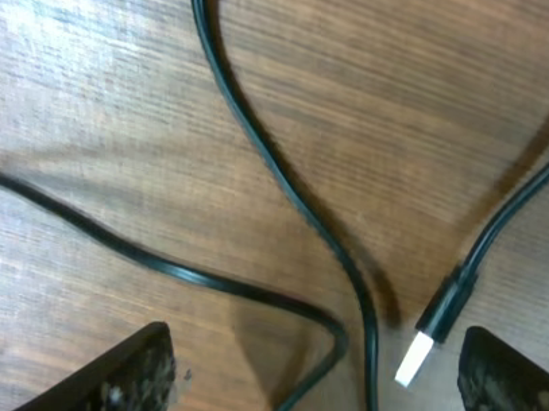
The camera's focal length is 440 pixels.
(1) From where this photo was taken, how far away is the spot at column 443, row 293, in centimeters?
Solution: 11.5
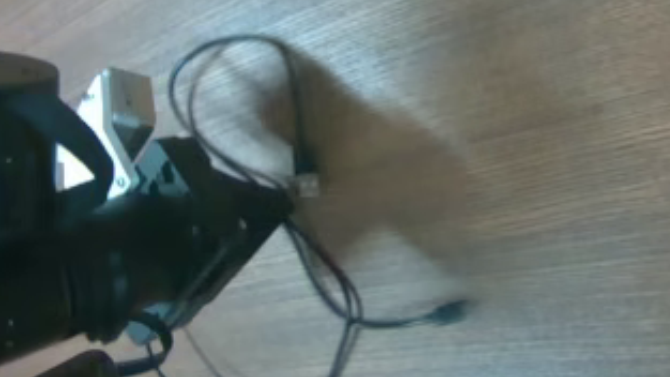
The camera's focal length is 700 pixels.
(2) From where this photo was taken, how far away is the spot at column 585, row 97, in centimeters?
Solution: 32.2
